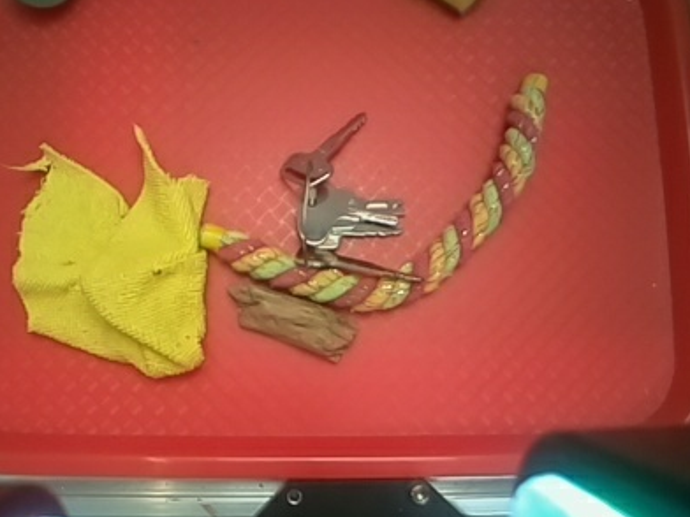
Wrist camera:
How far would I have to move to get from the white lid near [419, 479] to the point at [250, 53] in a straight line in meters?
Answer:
White lid not visible.
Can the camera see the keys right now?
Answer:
Yes.
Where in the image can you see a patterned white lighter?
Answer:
Not visible.
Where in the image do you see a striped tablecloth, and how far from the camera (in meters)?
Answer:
Striped tablecloth not visible.
